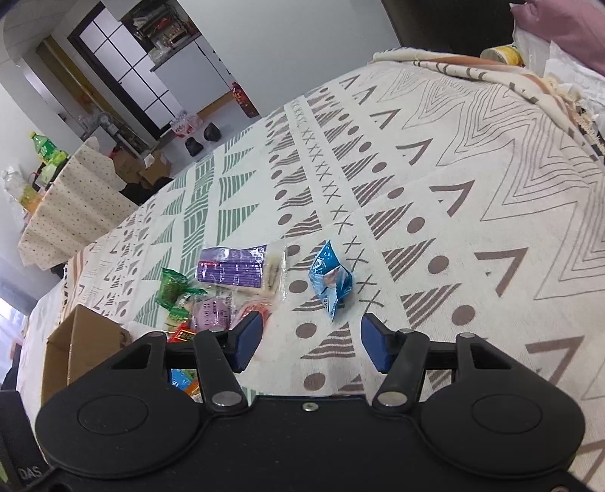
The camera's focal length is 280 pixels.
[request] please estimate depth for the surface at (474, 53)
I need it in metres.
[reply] around 0.36 metres
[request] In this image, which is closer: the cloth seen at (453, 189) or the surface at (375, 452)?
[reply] the surface at (375, 452)
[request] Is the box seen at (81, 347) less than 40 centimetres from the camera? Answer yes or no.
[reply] yes
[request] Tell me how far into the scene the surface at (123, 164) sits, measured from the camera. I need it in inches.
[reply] around 70 inches
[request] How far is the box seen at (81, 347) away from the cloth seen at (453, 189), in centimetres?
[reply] around 44 centimetres
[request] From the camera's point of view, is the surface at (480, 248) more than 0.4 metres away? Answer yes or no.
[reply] no
